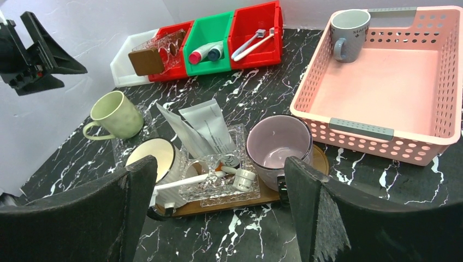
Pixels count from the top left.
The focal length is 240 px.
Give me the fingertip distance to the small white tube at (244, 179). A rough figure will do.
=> It's 14 cm.
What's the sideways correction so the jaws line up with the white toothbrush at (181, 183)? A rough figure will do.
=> I'd say 6 cm to the left.
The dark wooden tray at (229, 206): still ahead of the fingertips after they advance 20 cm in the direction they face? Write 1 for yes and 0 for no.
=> 0
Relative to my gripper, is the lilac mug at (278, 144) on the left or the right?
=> Right, no doubt.
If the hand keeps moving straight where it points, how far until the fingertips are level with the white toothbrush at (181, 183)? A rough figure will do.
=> Around 7 cm forward.
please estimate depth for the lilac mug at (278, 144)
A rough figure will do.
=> I'd estimate 38 cm.
